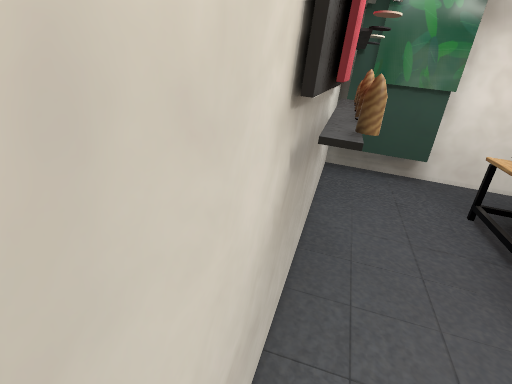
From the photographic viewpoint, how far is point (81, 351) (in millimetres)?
261

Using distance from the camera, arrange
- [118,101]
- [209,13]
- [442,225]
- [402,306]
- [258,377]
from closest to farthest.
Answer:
[118,101]
[209,13]
[258,377]
[402,306]
[442,225]

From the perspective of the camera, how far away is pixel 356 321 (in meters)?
2.056

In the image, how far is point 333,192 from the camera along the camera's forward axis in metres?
4.290

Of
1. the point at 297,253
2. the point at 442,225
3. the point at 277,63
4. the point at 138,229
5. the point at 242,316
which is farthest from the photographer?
the point at 442,225

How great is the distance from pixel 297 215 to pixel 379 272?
1040 millimetres

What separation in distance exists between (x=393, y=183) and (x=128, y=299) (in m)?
5.253

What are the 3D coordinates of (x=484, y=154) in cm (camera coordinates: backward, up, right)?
(-495.9, 61.7, 375.7)

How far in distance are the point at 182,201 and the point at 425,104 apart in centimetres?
519.0

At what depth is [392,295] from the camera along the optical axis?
2.349 metres

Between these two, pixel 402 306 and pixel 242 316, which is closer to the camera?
pixel 242 316

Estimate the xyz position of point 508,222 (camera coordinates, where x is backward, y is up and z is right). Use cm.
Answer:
(-397.1, -40.2, 332.4)

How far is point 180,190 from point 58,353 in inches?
7.80

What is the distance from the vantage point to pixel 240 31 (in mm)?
452

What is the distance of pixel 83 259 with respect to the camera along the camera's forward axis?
24.1 centimetres

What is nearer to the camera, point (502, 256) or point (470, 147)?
point (502, 256)

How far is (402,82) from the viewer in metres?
4.557

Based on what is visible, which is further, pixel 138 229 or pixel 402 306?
pixel 402 306

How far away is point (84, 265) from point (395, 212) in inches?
161.81

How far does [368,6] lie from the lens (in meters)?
4.405

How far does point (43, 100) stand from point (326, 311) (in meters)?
2.215

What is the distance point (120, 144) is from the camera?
254 mm

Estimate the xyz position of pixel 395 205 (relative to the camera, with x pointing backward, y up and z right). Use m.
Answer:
(-4.090, -0.183, 1.891)
